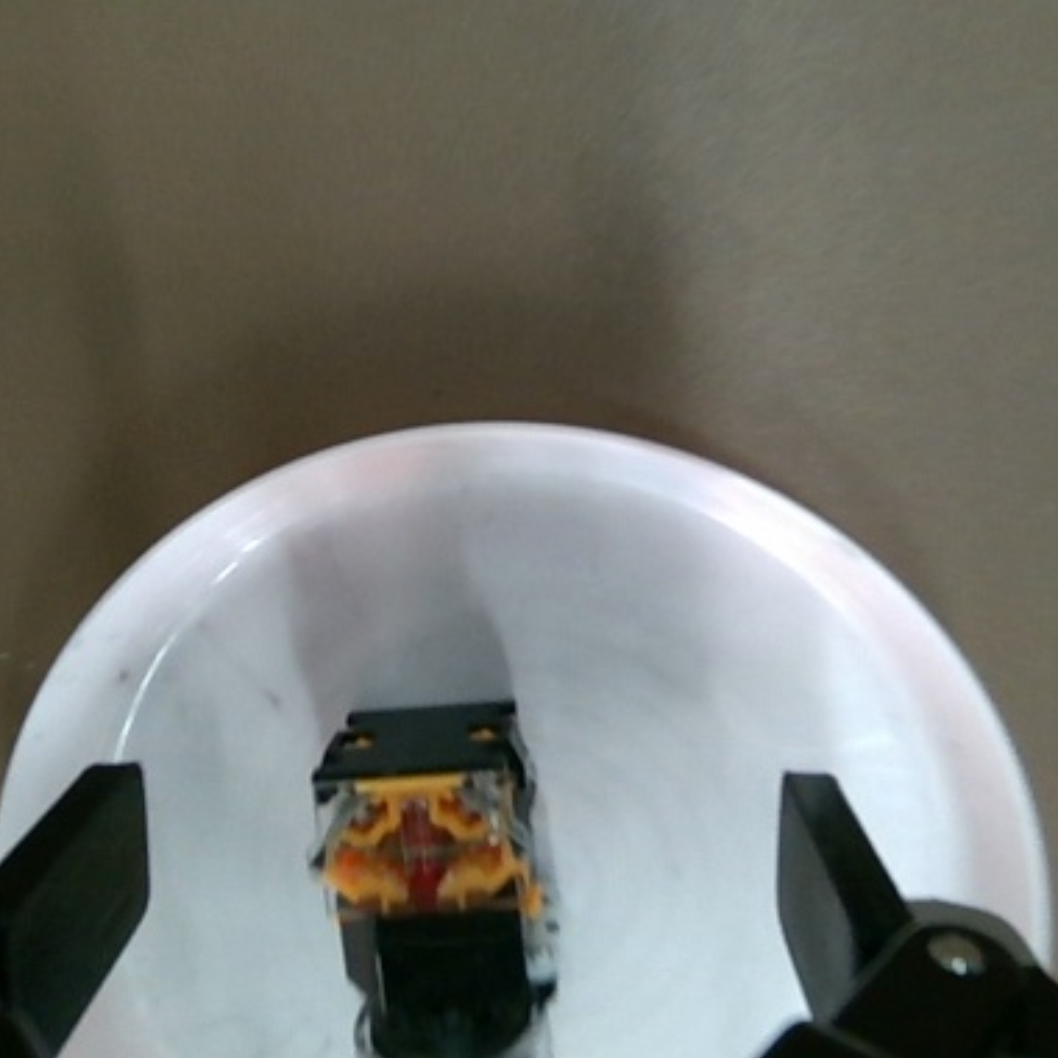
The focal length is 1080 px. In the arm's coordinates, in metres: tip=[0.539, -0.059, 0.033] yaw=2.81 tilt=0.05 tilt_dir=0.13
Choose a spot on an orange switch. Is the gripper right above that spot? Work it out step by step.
Orange switch: pixel (435, 850)
Going straight down, the gripper lands at: (482, 753)
Error right in the picture: about -0.007 m
Error up in the picture: about -0.014 m
Picture right, in the arm's axes = (cos(yaw), sin(yaw)) = (cos(2.81), sin(2.81)) = (-0.946, 0.326)
Picture up, in the arm's axes = (-sin(yaw), cos(yaw)) = (-0.326, -0.946)
Move = error right * picture right + error up * picture up = -0.007 * (-0.946, 0.326) + (-0.014) * (-0.326, -0.946) = (0.011, 0.011) m
New position = tip + move = (0.539, -0.059) + (0.011, 0.011) = (0.550, -0.048) m
Length of the move = sqrt(0.011^2 + 0.011^2) = 0.016 m
Lined up (within 0.02 m)? 0.016 < 0.02, so yes
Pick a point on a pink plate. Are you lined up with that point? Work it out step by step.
Pink plate: pixel (817, 625)
Going straight down, the gripper lands at: (482, 753)
Error right in the picture: about 0.058 m
Error up in the picture: about 0.017 m
Picture right, in the arm's axes = (cos(yaw), sin(yaw)) = (cos(2.81), sin(2.81)) = (-0.946, 0.326)
Picture up, in the arm's axes = (-sin(yaw), cos(yaw)) = (-0.326, -0.946)
Move = error right * picture right + error up * picture up = 0.058 * (-0.946, 0.326) + 0.017 * (-0.326, -0.946) = (-0.060, 0.003) m
New position = tip + move = (0.539, -0.059) + (-0.060, 0.003) = (0.479, -0.056) m
Length of the move = sqrt((-0.060)^2 + 0.003^2) = 0.060 m
Lined up (within 0.02 m)? 0.060 >= 0.02, so no
